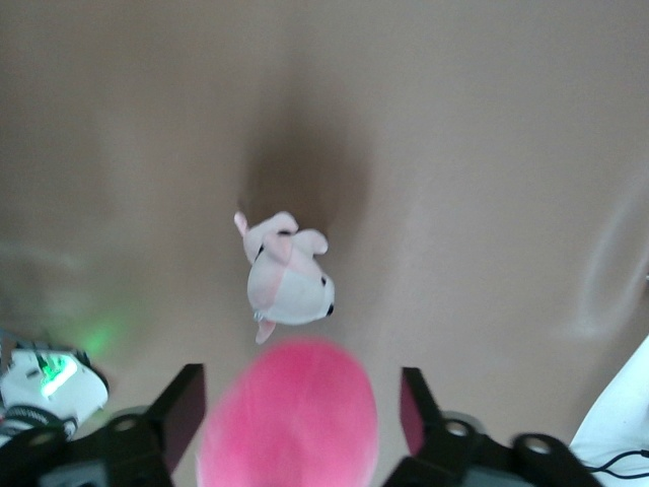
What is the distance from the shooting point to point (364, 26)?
0.44 metres

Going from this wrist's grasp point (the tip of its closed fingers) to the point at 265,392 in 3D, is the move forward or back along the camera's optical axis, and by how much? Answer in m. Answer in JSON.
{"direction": "forward", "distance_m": 0.085}

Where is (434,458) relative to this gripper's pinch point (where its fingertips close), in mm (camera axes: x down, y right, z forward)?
(-10, 37, -67)

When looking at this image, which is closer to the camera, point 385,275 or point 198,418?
point 198,418

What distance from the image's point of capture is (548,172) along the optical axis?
19.26 inches

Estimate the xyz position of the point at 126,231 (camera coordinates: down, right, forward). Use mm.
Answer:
(-26, -331, 644)

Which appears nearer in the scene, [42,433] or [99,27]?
[42,433]

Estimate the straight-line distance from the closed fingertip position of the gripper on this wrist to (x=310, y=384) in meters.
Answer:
0.10

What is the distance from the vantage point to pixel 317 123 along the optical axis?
50.4 centimetres

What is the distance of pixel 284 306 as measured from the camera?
482 millimetres

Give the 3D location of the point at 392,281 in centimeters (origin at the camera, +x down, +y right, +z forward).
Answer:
(5.2, 10.1, 60.8)

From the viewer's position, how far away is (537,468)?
3.67 inches

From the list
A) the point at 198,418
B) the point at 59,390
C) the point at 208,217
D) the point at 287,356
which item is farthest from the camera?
the point at 59,390

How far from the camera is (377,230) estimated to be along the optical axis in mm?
568

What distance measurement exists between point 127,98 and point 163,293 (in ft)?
1.09

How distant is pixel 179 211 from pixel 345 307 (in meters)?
0.30

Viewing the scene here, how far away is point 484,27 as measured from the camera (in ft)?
1.39

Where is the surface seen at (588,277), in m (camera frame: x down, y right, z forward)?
(0.042, 0.370, 0.552)

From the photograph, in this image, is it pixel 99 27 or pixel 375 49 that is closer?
pixel 375 49

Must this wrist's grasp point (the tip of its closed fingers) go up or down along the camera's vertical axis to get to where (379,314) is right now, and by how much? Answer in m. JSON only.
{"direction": "down", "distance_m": 0.046}

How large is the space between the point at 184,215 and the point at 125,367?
1.400 feet

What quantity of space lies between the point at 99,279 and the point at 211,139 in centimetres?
37.0

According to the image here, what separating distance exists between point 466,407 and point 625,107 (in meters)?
0.54

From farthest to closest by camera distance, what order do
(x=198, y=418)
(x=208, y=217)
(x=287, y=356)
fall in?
(x=208, y=217) > (x=287, y=356) > (x=198, y=418)

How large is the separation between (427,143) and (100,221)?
20.75 inches

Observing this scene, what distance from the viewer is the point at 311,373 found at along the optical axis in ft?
0.86

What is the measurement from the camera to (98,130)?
1.833 ft
